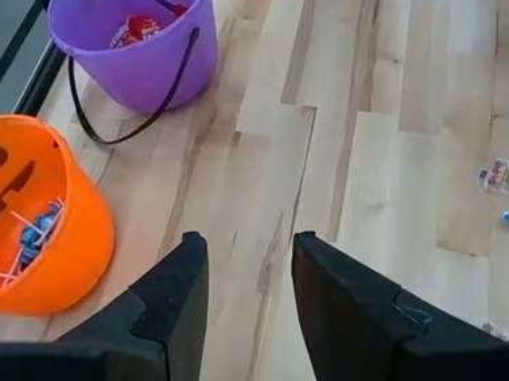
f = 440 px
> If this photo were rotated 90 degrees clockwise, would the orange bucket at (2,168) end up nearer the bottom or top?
top
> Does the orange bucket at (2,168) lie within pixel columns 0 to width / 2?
yes
